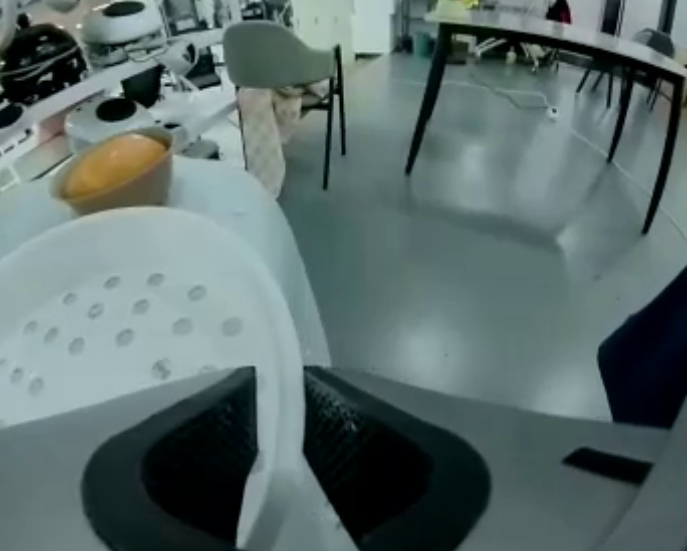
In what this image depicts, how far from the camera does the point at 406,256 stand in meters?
1.216

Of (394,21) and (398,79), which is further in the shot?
(394,21)

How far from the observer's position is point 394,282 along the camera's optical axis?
1142 millimetres

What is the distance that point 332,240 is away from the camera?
1.276 meters

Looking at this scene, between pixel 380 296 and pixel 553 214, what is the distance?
38.28 inches

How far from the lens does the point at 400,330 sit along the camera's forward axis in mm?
1026

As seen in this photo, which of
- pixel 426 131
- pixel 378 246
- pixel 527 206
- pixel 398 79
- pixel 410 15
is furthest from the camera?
pixel 410 15

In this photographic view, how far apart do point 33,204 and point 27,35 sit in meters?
0.937

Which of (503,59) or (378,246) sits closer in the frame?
(378,246)

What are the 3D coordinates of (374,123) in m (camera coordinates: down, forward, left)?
(-1.047, 1.979, -0.250)

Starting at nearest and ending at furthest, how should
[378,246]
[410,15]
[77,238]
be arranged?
[77,238] < [378,246] < [410,15]

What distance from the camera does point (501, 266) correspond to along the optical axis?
3.864 ft

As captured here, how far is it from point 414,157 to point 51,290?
1.538 m

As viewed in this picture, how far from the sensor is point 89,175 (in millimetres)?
179

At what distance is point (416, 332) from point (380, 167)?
3.180ft

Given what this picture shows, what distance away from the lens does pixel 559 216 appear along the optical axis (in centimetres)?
134.7

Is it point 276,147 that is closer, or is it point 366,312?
point 366,312

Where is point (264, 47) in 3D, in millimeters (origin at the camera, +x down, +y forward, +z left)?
(-832, 889, 260)

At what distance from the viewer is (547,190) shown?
4.824 feet

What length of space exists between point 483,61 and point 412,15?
1.104 meters

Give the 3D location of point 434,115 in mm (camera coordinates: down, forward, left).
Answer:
(-1136, 2045, -710)

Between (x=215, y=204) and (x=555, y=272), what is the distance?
4.320 ft

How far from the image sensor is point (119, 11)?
0.685 meters
